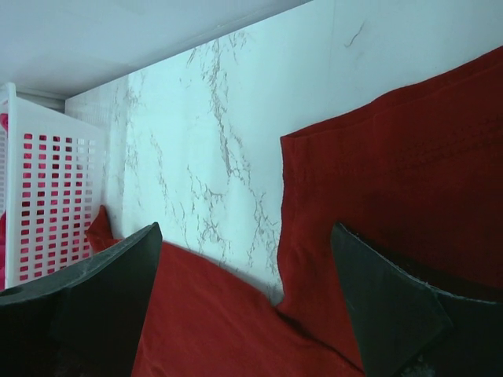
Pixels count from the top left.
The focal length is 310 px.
Query: How far in front of the tool tip does the red cloth near (405, 168) sit along the gripper's pointing direction, ignoring sideways offset (cm)?
Result: 0.8 centimeters
